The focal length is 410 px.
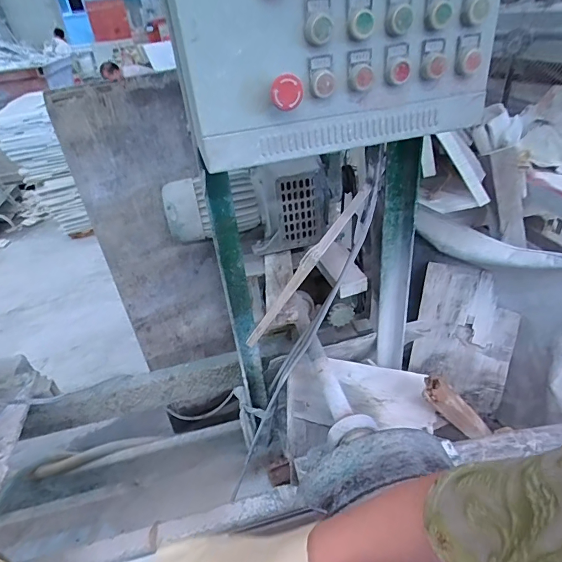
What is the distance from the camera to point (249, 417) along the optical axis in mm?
1043

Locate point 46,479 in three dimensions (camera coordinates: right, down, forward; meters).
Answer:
(-0.731, 0.621, 1.264)

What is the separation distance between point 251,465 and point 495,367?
90.1 centimetres

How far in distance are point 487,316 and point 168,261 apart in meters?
1.05

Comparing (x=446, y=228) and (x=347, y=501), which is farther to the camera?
(x=446, y=228)

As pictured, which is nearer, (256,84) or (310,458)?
(256,84)

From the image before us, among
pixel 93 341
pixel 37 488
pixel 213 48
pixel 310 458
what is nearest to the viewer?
pixel 213 48

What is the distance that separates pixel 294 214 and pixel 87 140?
20.12 inches

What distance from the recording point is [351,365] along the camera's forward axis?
103.6cm

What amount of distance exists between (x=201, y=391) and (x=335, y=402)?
494mm

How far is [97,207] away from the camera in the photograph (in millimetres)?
1030

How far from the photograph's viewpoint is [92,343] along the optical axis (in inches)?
86.18

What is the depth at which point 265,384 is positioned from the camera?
1.03 m

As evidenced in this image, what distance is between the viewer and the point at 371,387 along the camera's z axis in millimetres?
1019

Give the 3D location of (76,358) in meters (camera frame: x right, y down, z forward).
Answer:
(-1.013, 0.381, 2.002)

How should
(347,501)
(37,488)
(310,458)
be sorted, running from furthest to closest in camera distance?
(37,488)
(310,458)
(347,501)

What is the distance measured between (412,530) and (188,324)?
3.574 feet

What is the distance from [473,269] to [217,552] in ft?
3.94

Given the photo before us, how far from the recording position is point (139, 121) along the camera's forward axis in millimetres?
972

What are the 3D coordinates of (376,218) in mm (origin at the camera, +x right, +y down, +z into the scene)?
(350, -227, 1477)

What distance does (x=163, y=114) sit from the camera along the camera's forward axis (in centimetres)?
99.6

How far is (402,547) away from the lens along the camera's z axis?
358 mm

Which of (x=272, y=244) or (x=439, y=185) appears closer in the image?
(x=272, y=244)
